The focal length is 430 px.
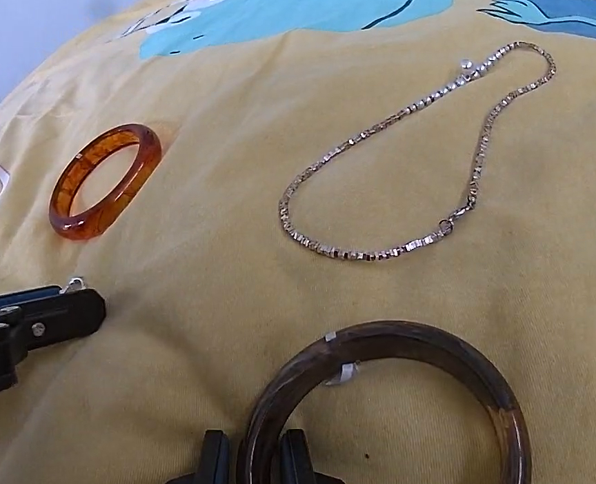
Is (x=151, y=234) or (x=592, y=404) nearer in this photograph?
(x=592, y=404)

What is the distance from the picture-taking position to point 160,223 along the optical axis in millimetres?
168

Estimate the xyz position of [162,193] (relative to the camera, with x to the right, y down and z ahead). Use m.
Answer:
(-0.059, -0.023, 0.182)

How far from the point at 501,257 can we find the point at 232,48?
253 mm

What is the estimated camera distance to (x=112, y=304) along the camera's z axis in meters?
0.145

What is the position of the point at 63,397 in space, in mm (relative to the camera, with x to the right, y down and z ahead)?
(-78, 49, 119)

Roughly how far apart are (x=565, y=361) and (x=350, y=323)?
0.059 meters

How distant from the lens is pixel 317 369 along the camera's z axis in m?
0.104

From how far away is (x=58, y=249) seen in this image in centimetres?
18.7

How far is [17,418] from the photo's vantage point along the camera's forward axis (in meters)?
0.119

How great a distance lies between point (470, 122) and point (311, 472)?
145 millimetres

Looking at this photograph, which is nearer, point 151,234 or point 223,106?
point 151,234

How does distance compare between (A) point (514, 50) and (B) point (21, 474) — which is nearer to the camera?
(B) point (21, 474)

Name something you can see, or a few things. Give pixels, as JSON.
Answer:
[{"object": "stiff dark bangle", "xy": [507, 418]}]

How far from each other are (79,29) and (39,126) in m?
1.717

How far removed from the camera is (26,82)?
2.012 feet

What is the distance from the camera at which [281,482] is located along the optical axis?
85mm

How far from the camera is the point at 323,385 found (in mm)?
103
